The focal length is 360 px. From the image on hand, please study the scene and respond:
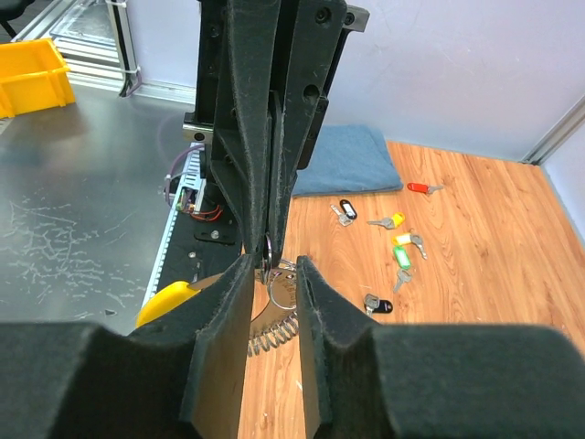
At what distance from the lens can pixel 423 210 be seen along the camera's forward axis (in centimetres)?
72.6

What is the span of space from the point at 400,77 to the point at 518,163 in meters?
0.388

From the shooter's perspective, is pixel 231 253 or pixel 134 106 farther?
pixel 134 106

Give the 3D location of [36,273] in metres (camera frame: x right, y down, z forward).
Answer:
(-0.368, 0.081, 0.511)

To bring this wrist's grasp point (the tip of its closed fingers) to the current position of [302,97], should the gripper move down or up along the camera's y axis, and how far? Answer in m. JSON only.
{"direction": "up", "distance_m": 0.074}

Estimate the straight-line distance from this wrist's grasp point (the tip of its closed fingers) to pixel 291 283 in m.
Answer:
0.024

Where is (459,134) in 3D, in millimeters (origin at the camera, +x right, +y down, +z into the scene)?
(426, -207, 889)

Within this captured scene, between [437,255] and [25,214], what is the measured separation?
710mm

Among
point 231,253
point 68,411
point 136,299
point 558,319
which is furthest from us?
point 558,319

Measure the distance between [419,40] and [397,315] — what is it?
0.539m

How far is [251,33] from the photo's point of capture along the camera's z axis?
14.5cm

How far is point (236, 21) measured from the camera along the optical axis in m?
0.143

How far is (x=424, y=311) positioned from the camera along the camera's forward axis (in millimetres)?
588

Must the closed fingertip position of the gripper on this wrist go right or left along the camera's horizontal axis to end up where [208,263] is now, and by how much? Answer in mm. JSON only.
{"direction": "left", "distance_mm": 123}

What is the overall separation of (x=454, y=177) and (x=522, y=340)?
0.855 m

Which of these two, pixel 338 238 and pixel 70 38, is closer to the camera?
pixel 338 238

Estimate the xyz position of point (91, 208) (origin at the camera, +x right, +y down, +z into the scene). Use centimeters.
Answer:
(-33.1, -1.5, 59.1)

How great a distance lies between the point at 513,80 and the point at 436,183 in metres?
0.277

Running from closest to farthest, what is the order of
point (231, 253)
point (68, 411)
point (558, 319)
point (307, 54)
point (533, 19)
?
point (68, 411) → point (307, 54) → point (231, 253) → point (558, 319) → point (533, 19)

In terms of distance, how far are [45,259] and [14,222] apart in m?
0.089

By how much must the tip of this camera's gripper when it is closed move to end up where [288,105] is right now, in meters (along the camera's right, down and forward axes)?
(0.006, -0.070, 0.010)

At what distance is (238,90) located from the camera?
14.9cm

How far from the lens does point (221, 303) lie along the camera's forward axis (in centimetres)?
9.4

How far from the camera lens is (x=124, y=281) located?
52.7 cm

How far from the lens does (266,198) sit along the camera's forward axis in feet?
0.526

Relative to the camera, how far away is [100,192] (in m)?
0.612
